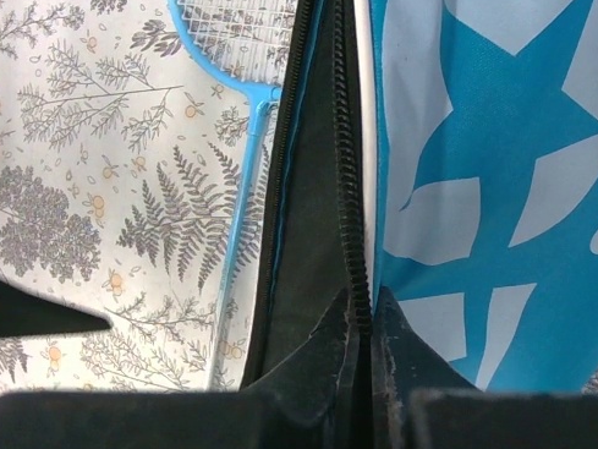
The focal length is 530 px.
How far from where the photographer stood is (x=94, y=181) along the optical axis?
0.418 m

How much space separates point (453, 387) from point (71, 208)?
1.334ft

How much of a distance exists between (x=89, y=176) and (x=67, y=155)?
0.093ft

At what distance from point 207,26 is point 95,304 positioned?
0.222 m

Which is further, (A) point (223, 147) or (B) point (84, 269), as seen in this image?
(B) point (84, 269)

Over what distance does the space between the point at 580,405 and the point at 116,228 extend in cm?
40.6

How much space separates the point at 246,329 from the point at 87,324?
111 mm

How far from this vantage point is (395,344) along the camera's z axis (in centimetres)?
9.6

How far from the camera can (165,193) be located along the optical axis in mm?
383

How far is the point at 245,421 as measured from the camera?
0.034 meters

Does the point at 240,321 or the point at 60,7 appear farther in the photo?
the point at 60,7

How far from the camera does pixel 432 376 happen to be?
0.081m

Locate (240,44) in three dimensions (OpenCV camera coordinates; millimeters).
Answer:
(-36, -115, 346)

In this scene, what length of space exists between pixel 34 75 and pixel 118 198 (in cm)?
13.0

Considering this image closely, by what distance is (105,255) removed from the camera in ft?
1.363

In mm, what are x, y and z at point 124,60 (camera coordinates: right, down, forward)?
(-123, -117, 397)

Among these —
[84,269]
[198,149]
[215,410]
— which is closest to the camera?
[215,410]

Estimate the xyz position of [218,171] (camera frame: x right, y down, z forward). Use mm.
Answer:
(-52, -35, 359)

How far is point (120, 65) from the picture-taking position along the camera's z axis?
1.308ft

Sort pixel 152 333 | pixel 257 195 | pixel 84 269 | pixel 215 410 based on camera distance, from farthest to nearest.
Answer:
pixel 84 269
pixel 152 333
pixel 257 195
pixel 215 410

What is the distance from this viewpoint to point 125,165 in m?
0.401

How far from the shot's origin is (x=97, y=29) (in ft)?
1.342

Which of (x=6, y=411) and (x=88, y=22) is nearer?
(x=6, y=411)
